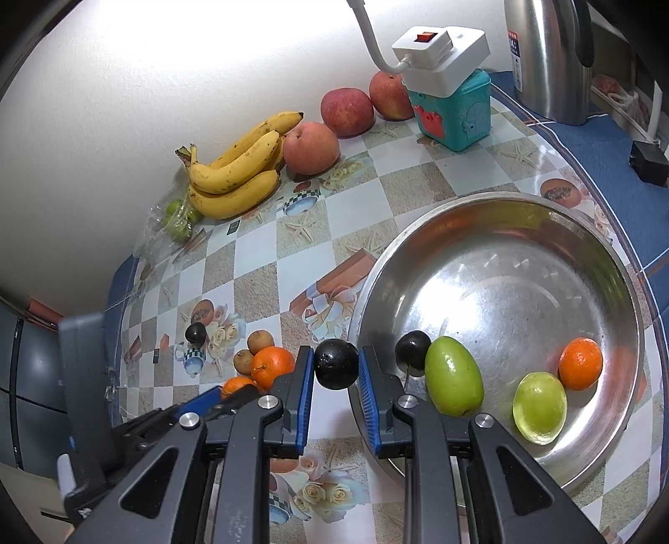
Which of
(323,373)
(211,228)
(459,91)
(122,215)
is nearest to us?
(323,373)

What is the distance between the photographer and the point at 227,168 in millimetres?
305

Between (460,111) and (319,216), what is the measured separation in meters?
0.192

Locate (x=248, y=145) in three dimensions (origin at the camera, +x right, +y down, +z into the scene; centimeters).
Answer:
(-12.4, -20.7, 31.8)

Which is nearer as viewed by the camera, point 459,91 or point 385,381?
point 385,381

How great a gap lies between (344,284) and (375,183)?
119 mm

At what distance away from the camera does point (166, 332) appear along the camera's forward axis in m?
0.337

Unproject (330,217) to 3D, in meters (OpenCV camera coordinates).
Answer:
(-0.002, -0.075, 0.269)

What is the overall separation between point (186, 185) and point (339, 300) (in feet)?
1.372

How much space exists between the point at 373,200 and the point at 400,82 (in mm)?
179

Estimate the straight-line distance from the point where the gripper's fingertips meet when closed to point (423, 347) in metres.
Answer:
0.072

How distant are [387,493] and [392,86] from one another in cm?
42.7

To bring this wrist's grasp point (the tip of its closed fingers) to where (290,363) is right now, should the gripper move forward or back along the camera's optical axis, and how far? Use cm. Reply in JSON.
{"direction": "forward", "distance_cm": 7.6}

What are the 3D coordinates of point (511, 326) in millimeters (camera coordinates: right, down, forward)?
(134, 29, 157)

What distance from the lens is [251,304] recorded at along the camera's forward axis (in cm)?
27.3

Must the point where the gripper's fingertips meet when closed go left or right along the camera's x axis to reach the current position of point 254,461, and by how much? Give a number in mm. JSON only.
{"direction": "left", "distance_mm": 21}

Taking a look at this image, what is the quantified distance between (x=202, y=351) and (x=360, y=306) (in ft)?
0.723

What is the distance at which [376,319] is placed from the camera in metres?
0.186

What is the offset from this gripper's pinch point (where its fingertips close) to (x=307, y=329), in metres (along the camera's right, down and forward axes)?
(-0.024, 0.002, 0.102)

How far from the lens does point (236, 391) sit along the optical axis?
0.178 meters

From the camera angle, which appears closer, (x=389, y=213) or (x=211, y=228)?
(x=389, y=213)

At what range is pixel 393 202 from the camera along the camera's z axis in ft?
0.791

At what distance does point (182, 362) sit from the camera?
11.68 inches

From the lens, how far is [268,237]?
29.8 centimetres

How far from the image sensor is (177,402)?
0.274m

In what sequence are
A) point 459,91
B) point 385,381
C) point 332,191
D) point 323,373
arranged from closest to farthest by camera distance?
point 385,381
point 323,373
point 459,91
point 332,191

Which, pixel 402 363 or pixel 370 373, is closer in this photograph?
pixel 370 373
